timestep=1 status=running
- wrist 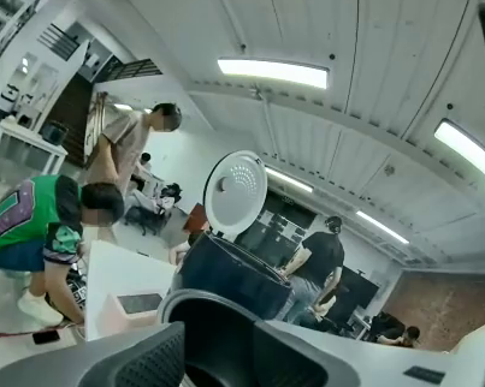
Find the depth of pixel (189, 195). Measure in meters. 3.8 m
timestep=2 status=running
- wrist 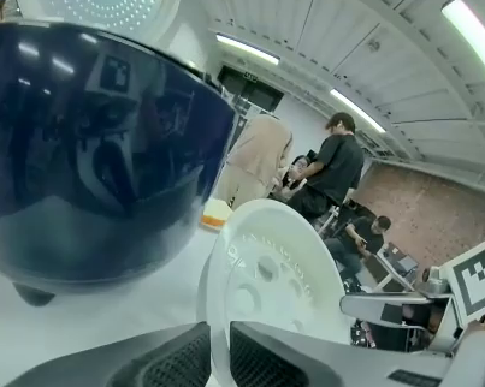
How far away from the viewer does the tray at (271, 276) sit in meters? 0.2 m
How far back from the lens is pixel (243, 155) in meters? 1.4 m
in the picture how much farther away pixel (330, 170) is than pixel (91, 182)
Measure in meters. 1.4 m
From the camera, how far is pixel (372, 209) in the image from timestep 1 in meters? 3.5 m
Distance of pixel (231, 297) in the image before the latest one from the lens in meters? 0.3 m
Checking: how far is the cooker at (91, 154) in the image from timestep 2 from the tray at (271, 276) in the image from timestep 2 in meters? 0.2 m
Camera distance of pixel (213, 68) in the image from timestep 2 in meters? 4.2 m
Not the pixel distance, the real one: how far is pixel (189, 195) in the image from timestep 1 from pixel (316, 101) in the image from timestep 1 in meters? 2.8 m
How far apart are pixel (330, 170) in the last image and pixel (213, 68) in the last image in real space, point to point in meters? 4.2 m
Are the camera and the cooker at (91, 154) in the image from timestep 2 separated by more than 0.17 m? nope
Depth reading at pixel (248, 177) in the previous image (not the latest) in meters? 0.6 m
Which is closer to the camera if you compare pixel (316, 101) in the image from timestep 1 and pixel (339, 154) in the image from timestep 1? pixel (316, 101) in the image from timestep 1
